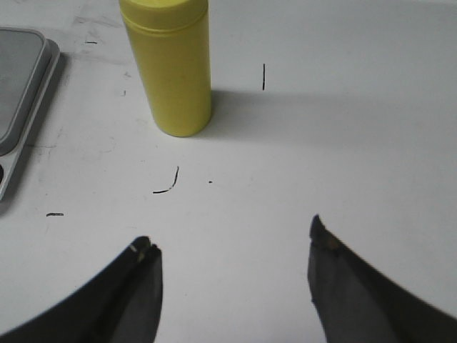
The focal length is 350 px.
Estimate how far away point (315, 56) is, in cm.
42.0
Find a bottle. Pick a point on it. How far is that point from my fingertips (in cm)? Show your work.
Where the fingertips would meet: pixel (235, 259), depth ≈ 11.7 cm
Bottle: pixel (167, 30), depth ≈ 24.0 cm
Ahead = object depth - fingertip depth = 24.0 - 11.7 = 12.3 cm
Right of the fingertips ≈ -4.3 cm
Down from the fingertips ≈ -12.2 cm
Straight-line distance = √(ahead² + right² + down²) = √(12.3² + (-4.3)² + (-12.2)²) = 17.8 cm
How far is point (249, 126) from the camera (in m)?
0.375
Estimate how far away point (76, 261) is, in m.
0.311
